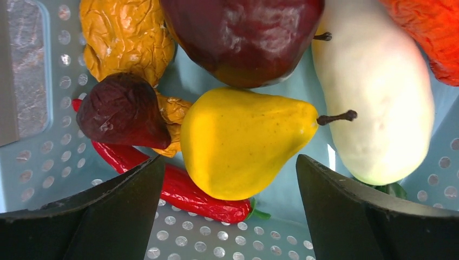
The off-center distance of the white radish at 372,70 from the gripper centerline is 7.4 cm to the right.
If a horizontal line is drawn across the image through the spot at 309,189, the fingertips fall above it.
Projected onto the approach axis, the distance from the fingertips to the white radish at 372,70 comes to 1.9 cm.
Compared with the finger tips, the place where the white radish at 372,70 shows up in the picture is higher.
